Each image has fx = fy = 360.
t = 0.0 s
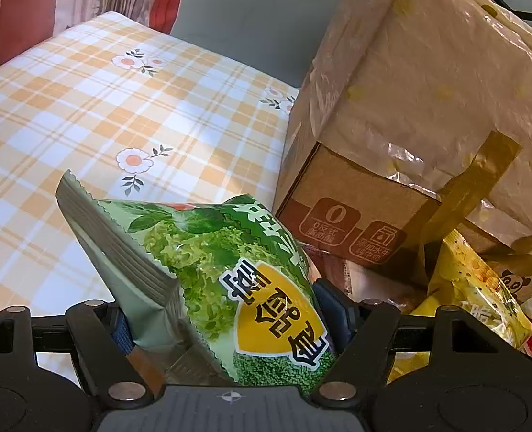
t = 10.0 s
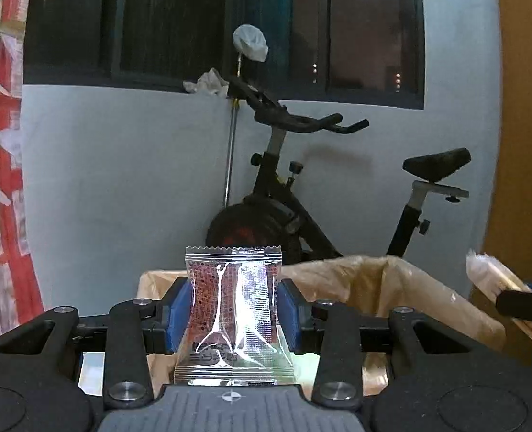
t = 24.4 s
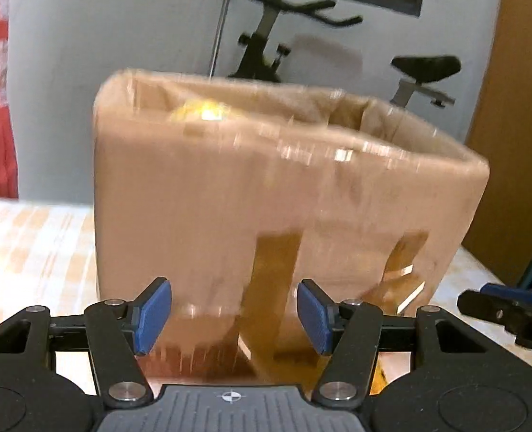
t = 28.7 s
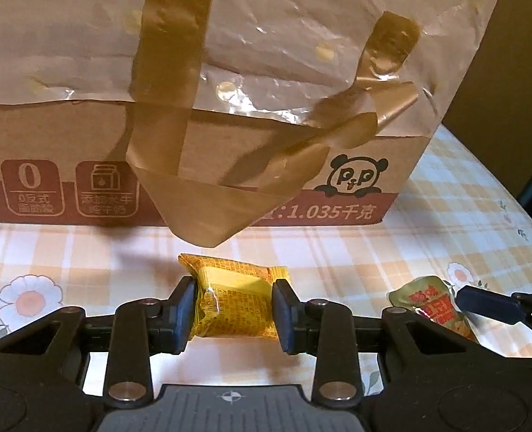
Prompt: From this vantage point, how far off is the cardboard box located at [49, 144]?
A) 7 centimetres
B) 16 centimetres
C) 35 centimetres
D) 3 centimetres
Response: B

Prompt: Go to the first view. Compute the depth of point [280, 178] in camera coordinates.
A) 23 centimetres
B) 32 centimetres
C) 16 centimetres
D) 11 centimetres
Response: B

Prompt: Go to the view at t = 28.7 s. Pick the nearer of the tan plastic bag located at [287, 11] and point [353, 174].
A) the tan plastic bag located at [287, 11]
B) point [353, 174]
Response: A

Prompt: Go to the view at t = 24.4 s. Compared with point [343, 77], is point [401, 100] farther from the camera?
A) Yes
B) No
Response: B

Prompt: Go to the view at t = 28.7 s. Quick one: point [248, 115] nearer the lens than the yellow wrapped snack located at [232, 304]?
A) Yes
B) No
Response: B

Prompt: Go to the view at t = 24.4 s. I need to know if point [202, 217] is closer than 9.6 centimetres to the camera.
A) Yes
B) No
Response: B

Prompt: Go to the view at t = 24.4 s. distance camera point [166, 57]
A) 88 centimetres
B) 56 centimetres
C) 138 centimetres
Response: C

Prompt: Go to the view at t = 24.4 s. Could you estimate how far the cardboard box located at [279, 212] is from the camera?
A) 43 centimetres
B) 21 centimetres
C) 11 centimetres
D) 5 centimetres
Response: B

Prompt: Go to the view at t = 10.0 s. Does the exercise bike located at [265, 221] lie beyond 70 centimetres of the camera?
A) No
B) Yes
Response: B

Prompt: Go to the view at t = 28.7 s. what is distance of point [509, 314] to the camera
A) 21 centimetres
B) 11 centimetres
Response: A

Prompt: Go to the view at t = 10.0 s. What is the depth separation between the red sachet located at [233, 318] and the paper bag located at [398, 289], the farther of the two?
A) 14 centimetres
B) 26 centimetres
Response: B

